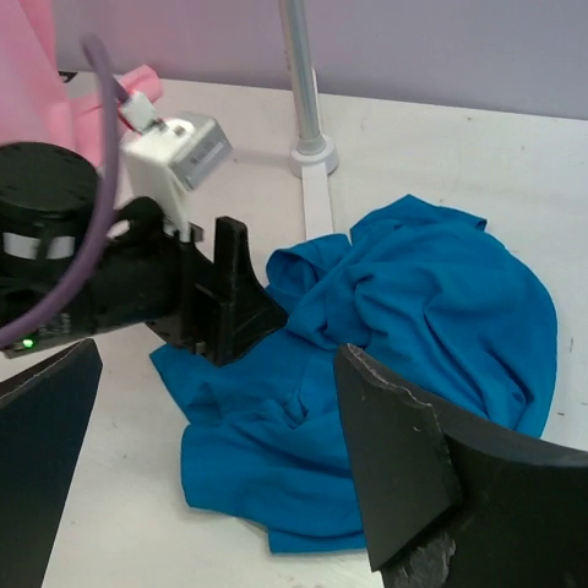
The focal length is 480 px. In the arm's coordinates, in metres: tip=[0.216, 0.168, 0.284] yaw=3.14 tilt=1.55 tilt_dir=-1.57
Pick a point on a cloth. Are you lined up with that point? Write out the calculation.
Cloth: pixel (424, 290)
Going straight down, the gripper lands at: (289, 535)
Gap right in the image ≈ 0.123 m
Gap up in the image ≈ 0.163 m
Image right, in the arm's axes = (cos(yaw), sin(yaw)) = (cos(3.14), sin(3.14)) = (-1.000, 0.002)
Image up, in the arm's axes = (-sin(yaw), cos(yaw)) = (-0.002, -1.000)
Move = gap right × image right + gap up × image up = 0.123 × (-1.000, 0.002) + 0.163 × (-0.002, -1.000) = (-0.123, -0.163) m
Goal = tip + move = (0.216, 0.168) + (-0.123, -0.163) = (0.093, 0.005) m
Length of the move = √((-0.123)² + (-0.163)²) = 0.204 m
Lined up (within 0.02 m)? 0.204 ≥ 0.02, so no
